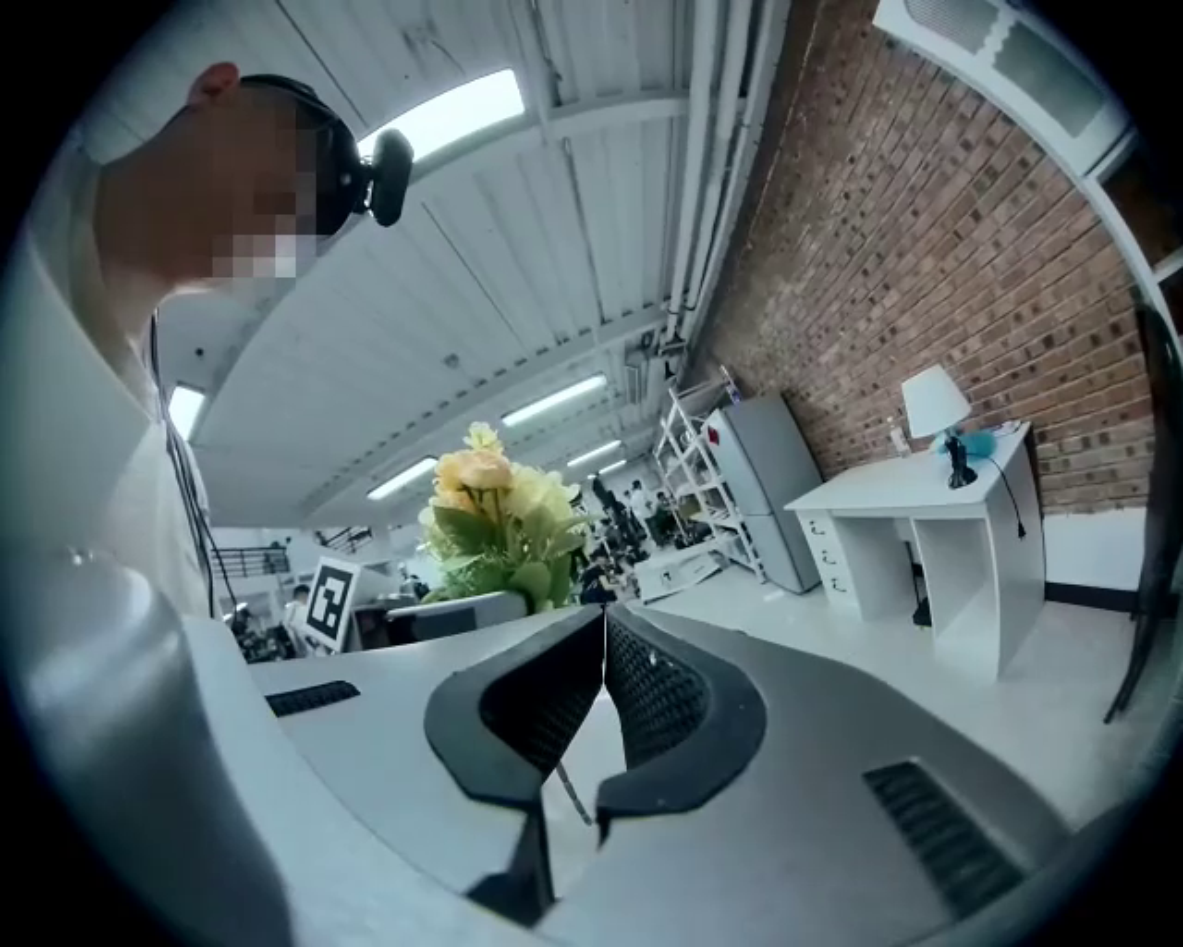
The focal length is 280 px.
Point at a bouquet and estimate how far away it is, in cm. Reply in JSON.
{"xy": [492, 511], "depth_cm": 19.5}
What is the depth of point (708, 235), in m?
1.471
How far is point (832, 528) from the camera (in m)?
1.171
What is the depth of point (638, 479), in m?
4.660
